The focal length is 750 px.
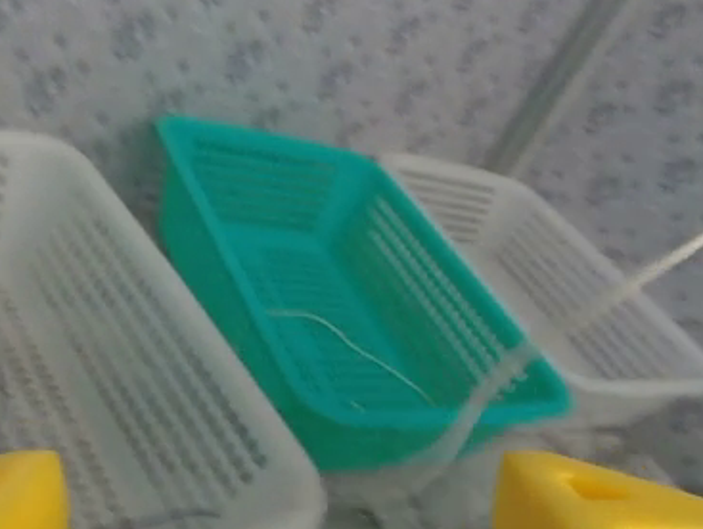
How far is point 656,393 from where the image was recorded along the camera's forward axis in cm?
69.0

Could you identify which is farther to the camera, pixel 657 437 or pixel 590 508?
pixel 657 437

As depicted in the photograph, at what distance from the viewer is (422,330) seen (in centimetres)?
70.6

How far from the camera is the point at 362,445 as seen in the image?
515 millimetres

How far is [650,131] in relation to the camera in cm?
88.3

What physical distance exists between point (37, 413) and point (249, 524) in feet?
0.526

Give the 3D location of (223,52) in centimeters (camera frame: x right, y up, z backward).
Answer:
(-11.8, 19.5, -67.3)

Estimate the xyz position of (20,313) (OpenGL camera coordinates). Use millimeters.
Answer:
(-237, -35, -519)

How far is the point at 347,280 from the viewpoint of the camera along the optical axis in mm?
778

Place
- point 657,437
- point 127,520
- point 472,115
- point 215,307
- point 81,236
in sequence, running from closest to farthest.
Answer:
point 127,520, point 81,236, point 215,307, point 657,437, point 472,115

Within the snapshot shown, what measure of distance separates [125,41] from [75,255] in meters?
0.207

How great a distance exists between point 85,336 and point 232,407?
0.138 m

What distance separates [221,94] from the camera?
0.703m

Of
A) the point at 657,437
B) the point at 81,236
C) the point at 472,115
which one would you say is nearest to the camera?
the point at 81,236

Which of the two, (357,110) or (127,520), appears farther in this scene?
(357,110)

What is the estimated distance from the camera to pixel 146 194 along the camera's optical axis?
2.395ft

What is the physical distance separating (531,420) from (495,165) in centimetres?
50.8

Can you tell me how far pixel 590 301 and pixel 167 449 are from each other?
0.582 metres

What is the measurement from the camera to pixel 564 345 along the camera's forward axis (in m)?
0.888

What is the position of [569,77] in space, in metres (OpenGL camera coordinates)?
(0.265, 0.229, -0.935)

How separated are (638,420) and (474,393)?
0.327m

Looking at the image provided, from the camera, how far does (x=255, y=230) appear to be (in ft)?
2.486

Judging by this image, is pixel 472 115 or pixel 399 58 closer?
pixel 399 58
